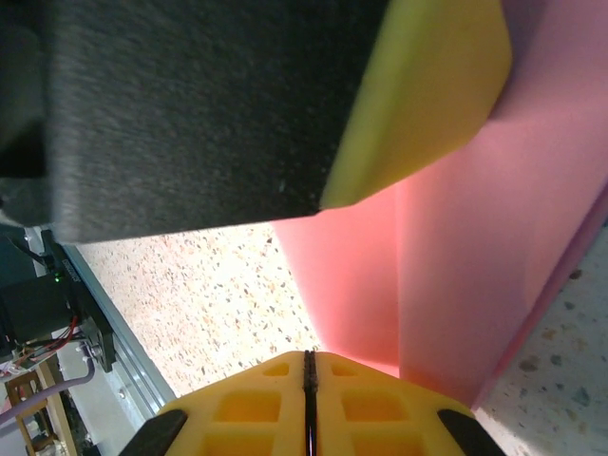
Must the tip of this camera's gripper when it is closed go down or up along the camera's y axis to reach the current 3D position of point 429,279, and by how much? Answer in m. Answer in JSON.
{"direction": "up", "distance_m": 0.023}

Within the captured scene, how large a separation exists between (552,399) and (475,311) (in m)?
0.022

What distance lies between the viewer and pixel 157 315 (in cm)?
24.5

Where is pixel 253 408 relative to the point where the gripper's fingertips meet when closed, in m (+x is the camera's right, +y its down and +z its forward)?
(-0.012, 0.000, -0.021)

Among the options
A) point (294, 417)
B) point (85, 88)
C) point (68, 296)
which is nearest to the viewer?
point (85, 88)

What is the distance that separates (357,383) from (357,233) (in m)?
0.042

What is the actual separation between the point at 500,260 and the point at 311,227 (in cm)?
5.5

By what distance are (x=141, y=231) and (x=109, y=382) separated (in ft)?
1.515

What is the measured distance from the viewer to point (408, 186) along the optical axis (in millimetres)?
86

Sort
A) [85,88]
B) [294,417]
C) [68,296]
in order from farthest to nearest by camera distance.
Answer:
[68,296] > [294,417] > [85,88]

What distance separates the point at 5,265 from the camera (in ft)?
1.377

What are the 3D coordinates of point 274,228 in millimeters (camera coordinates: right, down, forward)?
(-11, -1, 127)

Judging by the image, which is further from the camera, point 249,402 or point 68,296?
point 68,296

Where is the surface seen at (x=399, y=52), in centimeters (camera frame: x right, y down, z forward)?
(1.0, -1.9, 3.9)

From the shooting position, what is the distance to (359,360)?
114 mm

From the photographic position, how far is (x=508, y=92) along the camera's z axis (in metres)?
0.066

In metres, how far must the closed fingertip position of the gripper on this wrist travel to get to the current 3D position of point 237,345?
0.086

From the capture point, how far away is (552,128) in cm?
6.3

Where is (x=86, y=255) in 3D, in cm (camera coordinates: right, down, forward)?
(-20.5, 2.2, 34.7)

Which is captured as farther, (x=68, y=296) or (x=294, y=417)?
(x=68, y=296)

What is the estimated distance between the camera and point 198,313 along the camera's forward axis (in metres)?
0.194

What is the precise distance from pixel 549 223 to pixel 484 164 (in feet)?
0.052

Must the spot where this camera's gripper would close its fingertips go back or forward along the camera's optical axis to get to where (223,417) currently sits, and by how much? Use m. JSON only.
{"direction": "back", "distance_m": 0.025}

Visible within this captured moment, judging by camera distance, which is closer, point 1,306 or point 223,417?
point 223,417

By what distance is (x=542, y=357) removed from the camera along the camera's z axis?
0.244 ft

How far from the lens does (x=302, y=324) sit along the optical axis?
0.426 feet
